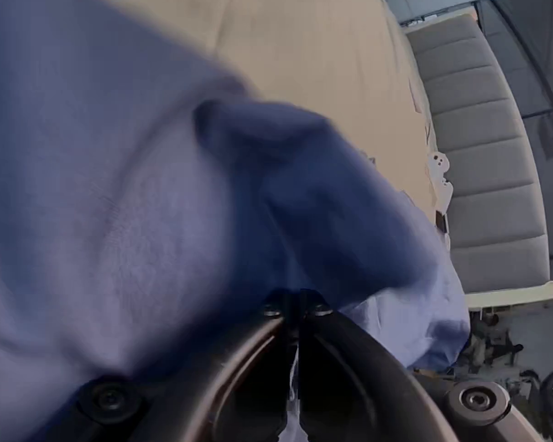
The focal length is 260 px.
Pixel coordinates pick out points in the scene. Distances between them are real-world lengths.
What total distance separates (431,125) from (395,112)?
568 millimetres

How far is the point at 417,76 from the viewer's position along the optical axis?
0.740 metres

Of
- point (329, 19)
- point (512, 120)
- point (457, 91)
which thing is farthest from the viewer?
point (457, 91)

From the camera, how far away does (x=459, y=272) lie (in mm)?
678

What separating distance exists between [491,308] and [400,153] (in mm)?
683

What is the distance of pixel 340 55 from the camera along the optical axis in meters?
0.202

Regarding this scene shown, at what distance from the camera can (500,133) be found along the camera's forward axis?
1.996ft

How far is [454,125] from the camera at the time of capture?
2.367ft

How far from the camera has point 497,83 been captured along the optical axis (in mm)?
605

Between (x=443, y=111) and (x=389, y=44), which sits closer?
(x=389, y=44)

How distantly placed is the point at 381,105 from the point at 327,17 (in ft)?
0.458

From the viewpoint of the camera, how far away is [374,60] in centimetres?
29.7

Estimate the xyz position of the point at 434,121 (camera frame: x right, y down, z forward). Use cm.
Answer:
(57.3, -34.3, 77.3)

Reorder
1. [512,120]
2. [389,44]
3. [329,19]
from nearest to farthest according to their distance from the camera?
1. [329,19]
2. [389,44]
3. [512,120]

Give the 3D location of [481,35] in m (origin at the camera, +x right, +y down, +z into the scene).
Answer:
(0.833, -0.716, 0.633)

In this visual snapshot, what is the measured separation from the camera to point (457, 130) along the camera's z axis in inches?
28.08

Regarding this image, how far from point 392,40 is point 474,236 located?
0.627 metres

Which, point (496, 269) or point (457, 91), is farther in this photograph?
point (457, 91)

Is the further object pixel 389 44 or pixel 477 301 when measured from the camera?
pixel 477 301

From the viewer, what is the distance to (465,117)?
0.692m

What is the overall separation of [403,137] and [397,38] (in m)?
0.463

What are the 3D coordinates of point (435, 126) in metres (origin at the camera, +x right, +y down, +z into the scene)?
(0.571, -0.322, 0.770)

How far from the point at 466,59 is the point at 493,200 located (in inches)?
22.15
